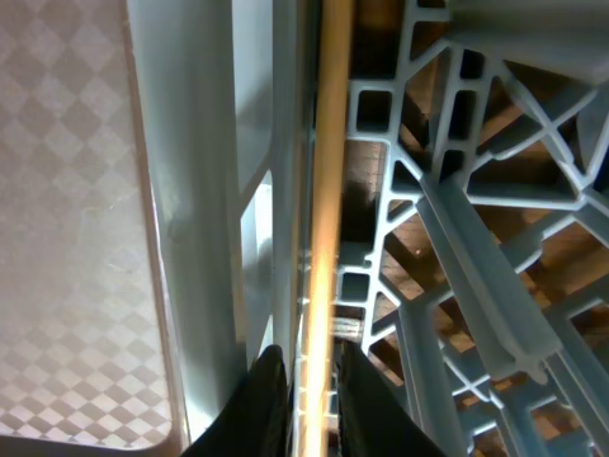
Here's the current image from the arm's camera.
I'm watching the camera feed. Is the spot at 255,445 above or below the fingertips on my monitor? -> below
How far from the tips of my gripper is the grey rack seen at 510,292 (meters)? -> 0.049 m
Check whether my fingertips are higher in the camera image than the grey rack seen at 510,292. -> no
